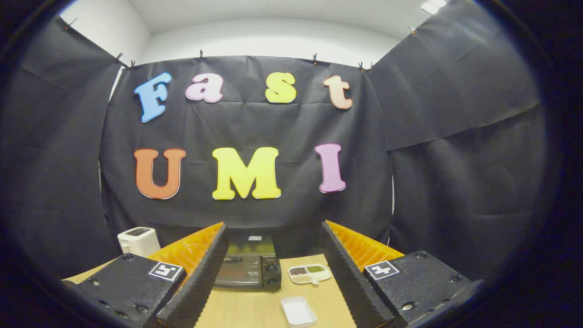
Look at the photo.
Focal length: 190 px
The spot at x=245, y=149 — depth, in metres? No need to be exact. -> It's 0.97m away.
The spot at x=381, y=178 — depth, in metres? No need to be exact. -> It's 1.05m away.
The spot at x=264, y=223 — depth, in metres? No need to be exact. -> It's 0.89m away.
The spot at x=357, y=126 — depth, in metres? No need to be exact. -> It's 1.10m away.
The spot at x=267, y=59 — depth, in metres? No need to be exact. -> It's 1.11m away.
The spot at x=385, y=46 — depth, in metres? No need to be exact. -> It's 1.50m away.
